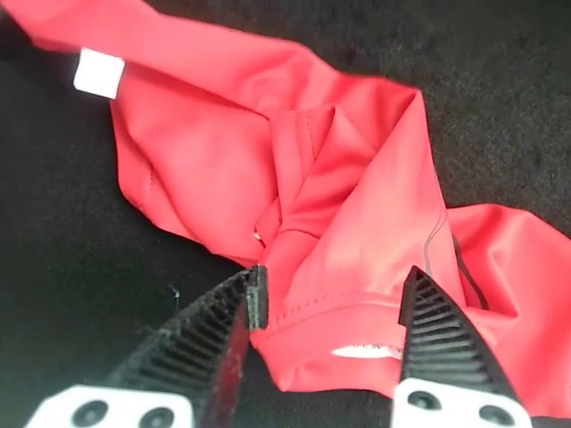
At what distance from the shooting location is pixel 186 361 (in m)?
0.089

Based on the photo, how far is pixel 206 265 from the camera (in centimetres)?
21.3

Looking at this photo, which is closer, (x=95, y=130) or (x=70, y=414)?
(x=70, y=414)

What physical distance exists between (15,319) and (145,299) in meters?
0.070

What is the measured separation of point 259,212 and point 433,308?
92 millimetres

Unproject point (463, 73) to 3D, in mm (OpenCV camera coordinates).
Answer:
(86, -71, 204)

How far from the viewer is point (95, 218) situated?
0.687ft

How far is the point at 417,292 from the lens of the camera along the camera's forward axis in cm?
11.4

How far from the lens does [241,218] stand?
177mm

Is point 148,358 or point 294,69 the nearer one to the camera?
point 148,358

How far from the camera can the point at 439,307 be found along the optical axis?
106 mm

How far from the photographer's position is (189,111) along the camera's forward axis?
17.8 cm

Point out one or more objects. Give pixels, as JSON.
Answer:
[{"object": "red shirt", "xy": [357, 214]}]

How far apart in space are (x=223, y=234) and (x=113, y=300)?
83mm

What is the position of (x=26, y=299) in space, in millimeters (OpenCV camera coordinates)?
(-141, 45, 213)

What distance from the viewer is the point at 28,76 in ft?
0.663

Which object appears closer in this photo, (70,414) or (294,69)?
(70,414)

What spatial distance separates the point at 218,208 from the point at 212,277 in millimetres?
52
